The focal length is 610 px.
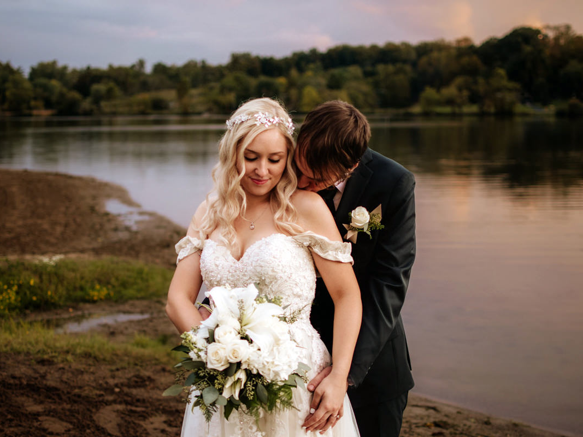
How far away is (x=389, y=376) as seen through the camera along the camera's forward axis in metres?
3.34

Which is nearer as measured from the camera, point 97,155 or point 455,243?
point 455,243

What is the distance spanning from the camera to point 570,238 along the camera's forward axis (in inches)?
664

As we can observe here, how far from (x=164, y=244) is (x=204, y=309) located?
11.6 metres

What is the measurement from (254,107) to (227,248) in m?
0.72

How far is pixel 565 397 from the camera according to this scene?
7.69 meters

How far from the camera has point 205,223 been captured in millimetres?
3201

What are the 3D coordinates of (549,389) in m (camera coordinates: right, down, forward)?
(3.35, 2.22, 7.92)

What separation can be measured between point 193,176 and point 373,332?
95.5ft

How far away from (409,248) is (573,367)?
669cm

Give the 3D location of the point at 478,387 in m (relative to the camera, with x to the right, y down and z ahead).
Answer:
(2.42, 2.18, 7.86)

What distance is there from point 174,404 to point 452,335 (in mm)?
5201

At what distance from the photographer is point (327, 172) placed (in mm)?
2898

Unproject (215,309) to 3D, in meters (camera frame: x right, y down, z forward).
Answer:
(-0.32, 0.38, 2.57)

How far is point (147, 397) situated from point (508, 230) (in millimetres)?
14321

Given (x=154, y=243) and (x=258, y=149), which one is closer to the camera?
(x=258, y=149)

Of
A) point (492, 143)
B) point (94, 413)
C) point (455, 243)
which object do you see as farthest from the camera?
point (492, 143)

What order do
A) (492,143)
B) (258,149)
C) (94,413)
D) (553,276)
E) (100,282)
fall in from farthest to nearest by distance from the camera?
(492,143) → (553,276) → (100,282) → (94,413) → (258,149)

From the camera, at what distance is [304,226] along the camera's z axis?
304cm

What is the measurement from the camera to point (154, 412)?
5.81m

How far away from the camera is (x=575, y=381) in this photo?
26.9 ft

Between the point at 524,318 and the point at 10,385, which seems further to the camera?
the point at 524,318

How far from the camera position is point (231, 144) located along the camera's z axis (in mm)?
2988
